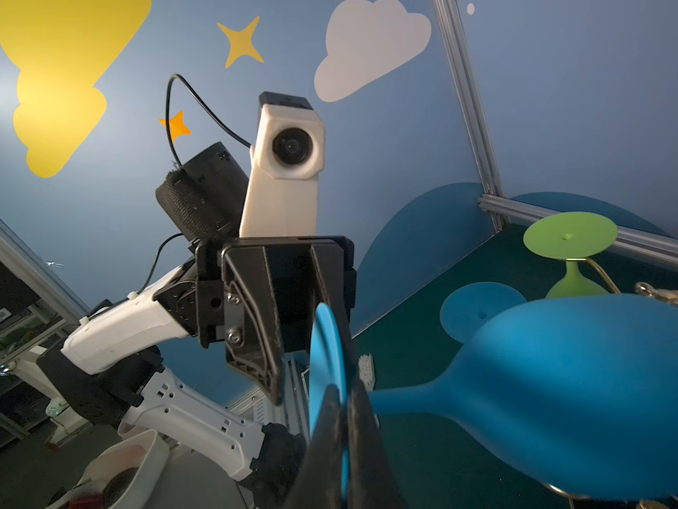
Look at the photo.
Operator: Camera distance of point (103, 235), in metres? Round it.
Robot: 0.60
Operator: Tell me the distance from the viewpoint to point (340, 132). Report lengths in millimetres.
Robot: 664
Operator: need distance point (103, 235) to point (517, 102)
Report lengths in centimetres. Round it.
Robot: 93
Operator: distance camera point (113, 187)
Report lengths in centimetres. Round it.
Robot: 58
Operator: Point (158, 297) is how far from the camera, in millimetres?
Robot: 310
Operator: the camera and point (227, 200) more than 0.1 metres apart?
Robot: Yes.
